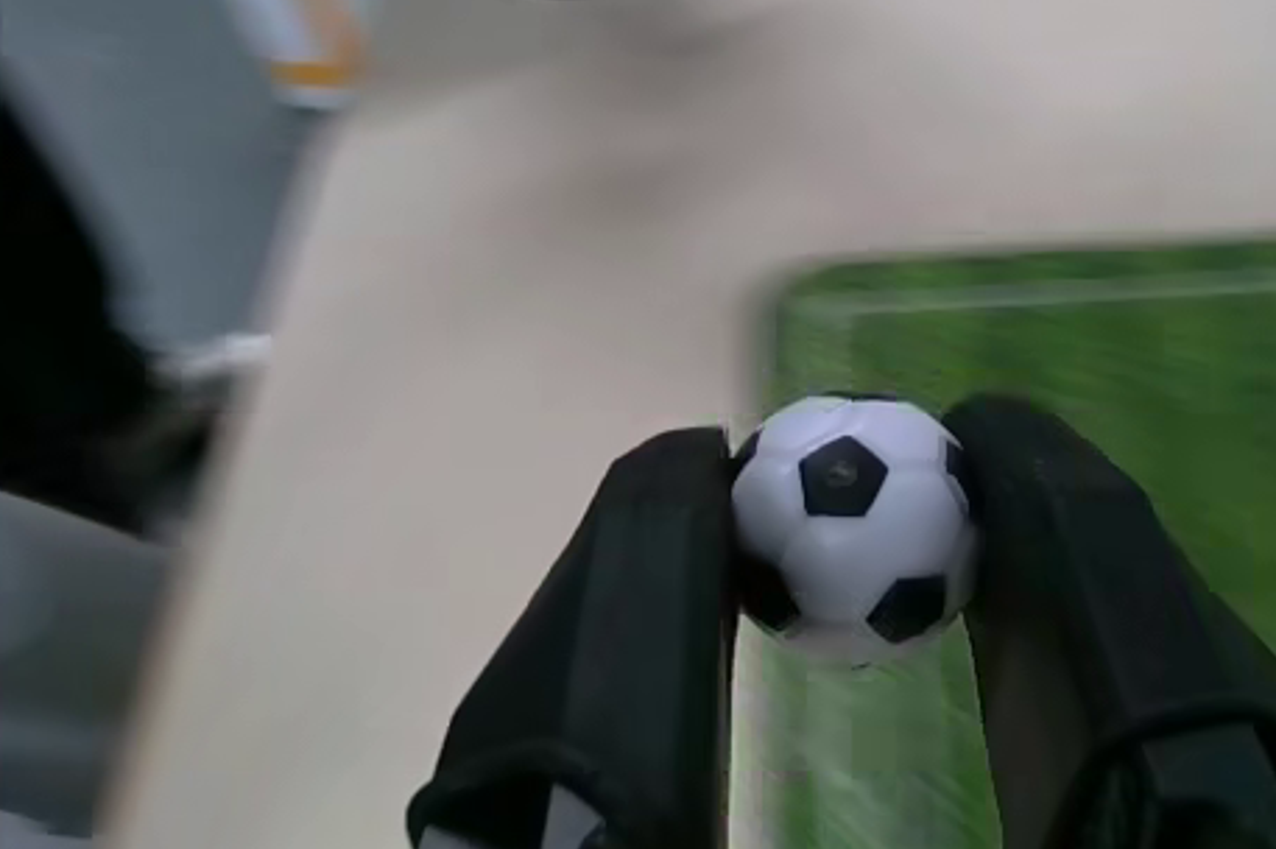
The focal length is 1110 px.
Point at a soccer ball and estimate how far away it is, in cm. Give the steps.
Pixel: (858, 532)
Edge pixels: (840, 396), (871, 662)
Apparent size = √((871 - 840)² + (662 - 396)²) = 268 px
Physical size ≈ 2.1 cm
Depth = focal length × physical size / apparent size = 1110 × 2.1 / 268 = 8.7 cm
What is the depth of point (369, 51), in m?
0.289
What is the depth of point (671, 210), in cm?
25.3
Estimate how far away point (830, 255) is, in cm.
24.5
